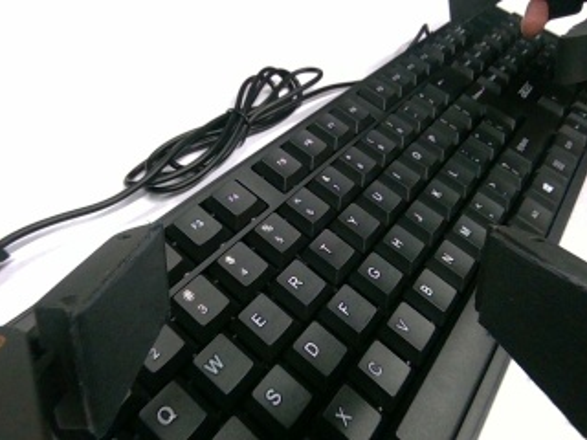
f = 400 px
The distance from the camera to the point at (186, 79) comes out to 232 millimeters.
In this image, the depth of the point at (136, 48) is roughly 244 millimeters.
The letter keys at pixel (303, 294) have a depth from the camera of 136 millimeters.
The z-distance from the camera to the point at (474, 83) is 247 millimeters.
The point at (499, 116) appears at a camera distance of 230 millimeters.
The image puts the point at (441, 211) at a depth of 175 millimeters.
